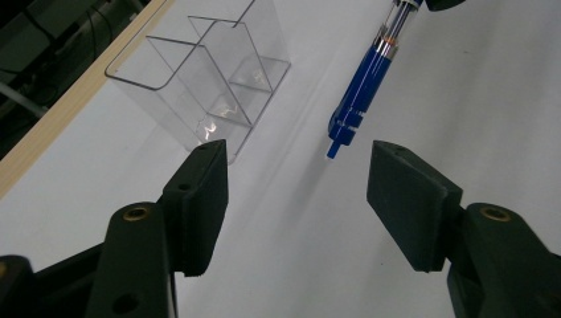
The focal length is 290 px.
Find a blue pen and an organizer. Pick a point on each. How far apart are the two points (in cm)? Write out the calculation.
Blue pen: at (345, 121), depth ≈ 13.6 cm
Organizer: at (203, 82), depth ≈ 19.4 cm
Offset across the image ≈ 9.0 cm
Depth offset = 19.4 − 13.6 = 5.8 cm
Distance = √(offset across the image² + depth offset²) = √(9.0² + 5.8²) = 10.7 cm
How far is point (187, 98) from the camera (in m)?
0.187
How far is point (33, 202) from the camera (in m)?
0.301
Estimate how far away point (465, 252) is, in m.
0.071
